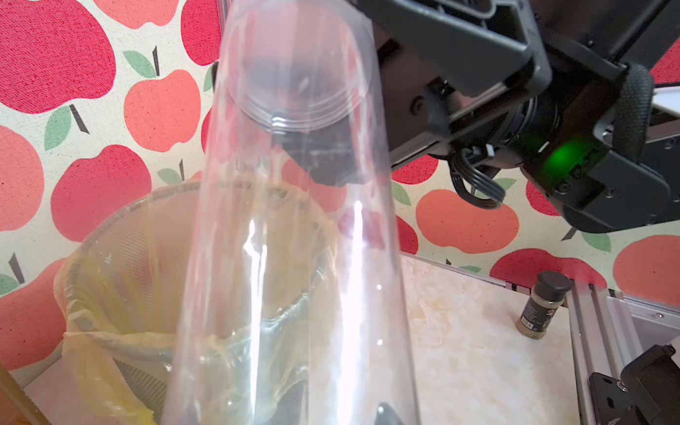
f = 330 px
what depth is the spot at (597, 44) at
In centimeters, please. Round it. 16
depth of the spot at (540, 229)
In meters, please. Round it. 0.69
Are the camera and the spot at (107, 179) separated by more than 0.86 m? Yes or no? No.
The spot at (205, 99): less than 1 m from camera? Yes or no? Yes.
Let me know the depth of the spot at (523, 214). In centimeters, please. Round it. 68
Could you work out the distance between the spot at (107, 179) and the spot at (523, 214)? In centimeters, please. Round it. 76
